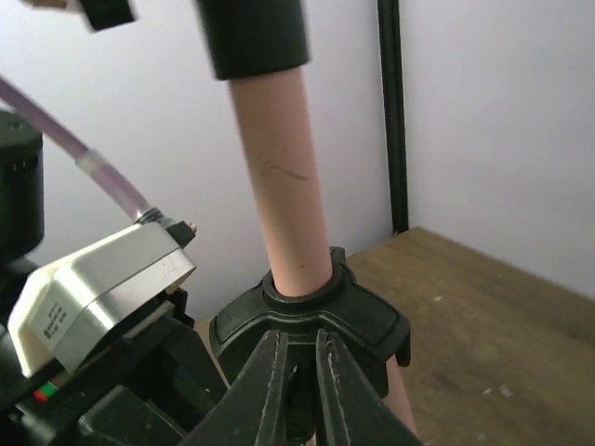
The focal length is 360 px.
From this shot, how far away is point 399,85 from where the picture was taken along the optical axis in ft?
2.410

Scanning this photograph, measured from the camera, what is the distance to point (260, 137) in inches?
3.81

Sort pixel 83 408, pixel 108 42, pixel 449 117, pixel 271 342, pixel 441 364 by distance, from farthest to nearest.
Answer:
pixel 449 117 → pixel 108 42 → pixel 441 364 → pixel 83 408 → pixel 271 342

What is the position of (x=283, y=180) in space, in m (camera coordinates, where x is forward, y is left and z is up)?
(0.101, 0.004, 0.012)

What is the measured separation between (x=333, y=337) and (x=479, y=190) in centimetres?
65.2

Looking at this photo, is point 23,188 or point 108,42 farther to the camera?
point 108,42

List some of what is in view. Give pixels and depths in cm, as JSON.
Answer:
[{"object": "pink pole", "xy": [284, 214], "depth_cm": 10.6}, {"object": "black tripod collar", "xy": [311, 311], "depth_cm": 11.2}]

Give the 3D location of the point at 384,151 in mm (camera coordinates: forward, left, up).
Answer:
(810, -198, 159)

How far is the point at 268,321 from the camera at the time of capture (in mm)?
114

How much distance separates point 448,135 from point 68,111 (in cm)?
63.2

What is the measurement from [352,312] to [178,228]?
0.243ft

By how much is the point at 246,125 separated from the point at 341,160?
2.246ft

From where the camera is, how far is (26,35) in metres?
0.476

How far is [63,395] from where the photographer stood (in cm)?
13.2

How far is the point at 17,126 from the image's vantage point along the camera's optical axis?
15.8cm

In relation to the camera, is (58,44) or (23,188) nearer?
(23,188)

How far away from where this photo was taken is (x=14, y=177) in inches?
5.92

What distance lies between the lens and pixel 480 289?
58.9 centimetres
